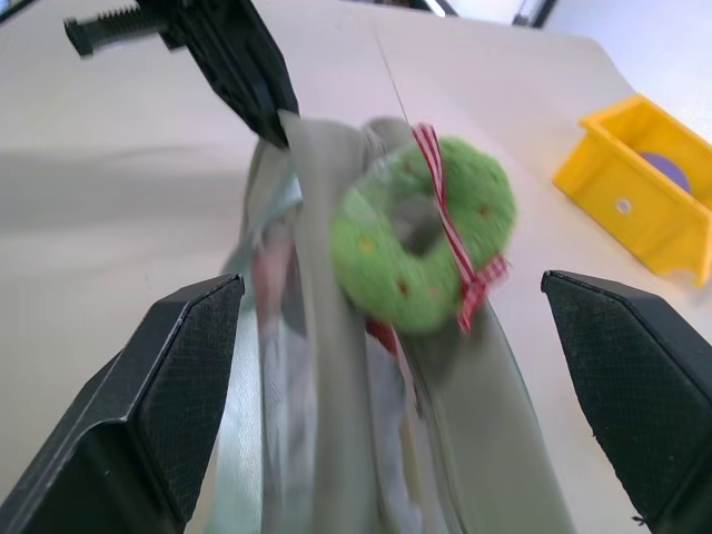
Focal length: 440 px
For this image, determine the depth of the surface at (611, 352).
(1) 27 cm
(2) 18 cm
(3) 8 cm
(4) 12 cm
3
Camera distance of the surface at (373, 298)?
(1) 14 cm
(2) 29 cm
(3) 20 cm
1
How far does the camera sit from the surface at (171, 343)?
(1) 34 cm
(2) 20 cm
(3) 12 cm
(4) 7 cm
4
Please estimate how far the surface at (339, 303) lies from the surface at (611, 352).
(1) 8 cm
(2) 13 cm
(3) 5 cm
1
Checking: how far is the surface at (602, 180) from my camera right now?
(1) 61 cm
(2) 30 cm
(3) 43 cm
3
